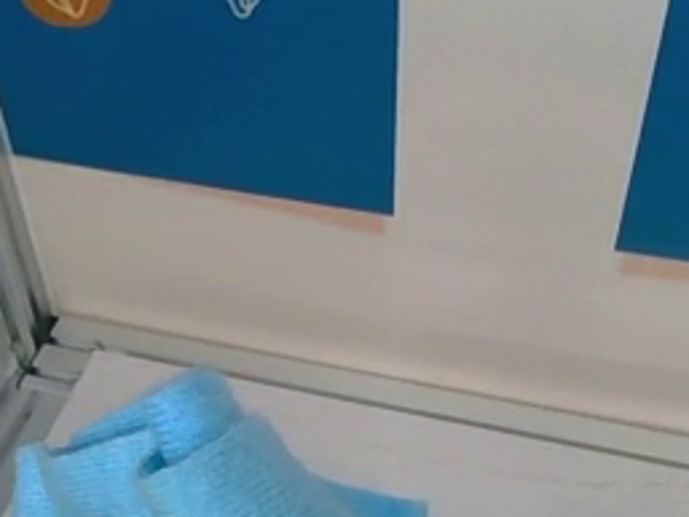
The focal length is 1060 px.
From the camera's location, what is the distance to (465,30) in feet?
1.726

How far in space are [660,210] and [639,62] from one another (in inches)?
3.60

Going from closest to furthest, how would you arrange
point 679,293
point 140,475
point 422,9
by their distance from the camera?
point 140,475, point 422,9, point 679,293

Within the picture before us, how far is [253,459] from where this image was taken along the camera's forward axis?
87mm

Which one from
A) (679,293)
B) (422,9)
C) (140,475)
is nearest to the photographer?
(140,475)

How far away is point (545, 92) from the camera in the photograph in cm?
53.9

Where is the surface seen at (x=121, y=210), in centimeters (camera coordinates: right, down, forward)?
(-14.4, -3.1, 67.2)

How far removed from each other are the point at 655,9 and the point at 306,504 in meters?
0.453

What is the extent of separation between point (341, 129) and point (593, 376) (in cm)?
22.7

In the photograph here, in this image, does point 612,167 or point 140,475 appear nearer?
point 140,475

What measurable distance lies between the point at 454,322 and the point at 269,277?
121 millimetres

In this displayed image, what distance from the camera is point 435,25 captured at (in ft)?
1.729

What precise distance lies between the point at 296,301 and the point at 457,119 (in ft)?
0.611

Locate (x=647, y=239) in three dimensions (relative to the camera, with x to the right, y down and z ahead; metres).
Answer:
(0.162, -0.010, 0.586)

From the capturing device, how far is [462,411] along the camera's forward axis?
0.683 metres

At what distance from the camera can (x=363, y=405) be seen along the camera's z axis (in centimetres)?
68.5

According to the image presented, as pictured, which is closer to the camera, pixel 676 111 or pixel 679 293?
pixel 676 111

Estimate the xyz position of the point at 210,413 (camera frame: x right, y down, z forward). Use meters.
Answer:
(-0.012, 0.013, 0.089)

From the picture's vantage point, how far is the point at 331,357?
71.9 cm

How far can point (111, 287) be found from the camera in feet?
2.386

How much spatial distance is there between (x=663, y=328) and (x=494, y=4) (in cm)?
22.8

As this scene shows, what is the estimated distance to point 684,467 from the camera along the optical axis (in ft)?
2.136
